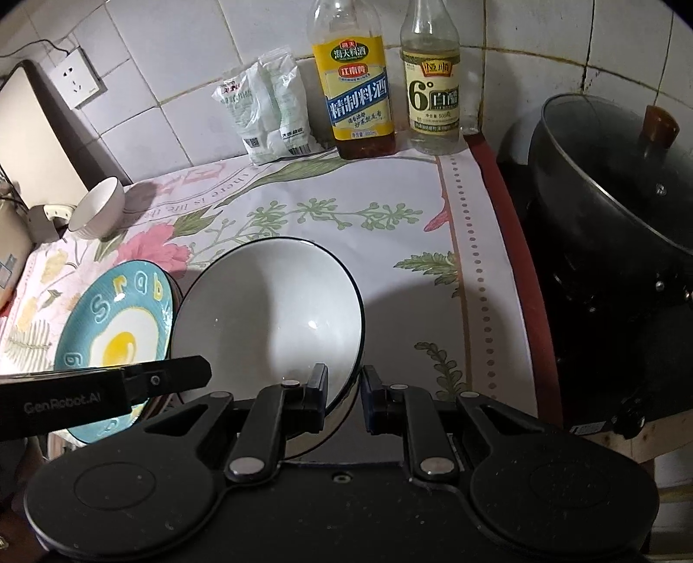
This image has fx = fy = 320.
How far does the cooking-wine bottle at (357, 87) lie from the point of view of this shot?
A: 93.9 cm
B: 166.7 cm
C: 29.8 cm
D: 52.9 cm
C
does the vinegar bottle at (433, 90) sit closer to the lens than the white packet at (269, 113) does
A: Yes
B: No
A
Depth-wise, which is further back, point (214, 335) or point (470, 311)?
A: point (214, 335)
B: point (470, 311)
B
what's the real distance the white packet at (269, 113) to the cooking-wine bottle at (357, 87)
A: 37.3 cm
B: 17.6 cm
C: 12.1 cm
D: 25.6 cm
C
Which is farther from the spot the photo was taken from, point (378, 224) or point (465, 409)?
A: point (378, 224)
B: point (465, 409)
A
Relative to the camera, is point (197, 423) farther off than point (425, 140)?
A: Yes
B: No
B
